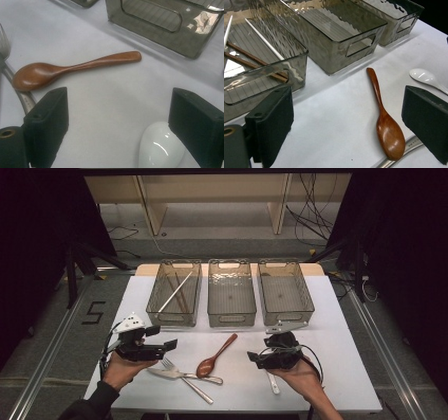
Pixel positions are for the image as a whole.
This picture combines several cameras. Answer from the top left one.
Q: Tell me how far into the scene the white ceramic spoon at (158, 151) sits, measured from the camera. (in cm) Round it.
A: About 18 centimeters.
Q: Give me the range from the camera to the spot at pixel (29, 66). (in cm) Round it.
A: About 22 centimeters.
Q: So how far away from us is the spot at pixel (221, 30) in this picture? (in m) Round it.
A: About 0.25 meters.
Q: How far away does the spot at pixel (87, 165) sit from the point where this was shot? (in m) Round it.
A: About 0.18 meters.
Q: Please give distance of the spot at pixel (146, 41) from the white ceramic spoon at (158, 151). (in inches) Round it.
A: About 6 inches.
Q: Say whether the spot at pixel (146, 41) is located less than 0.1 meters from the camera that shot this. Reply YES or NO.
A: NO.
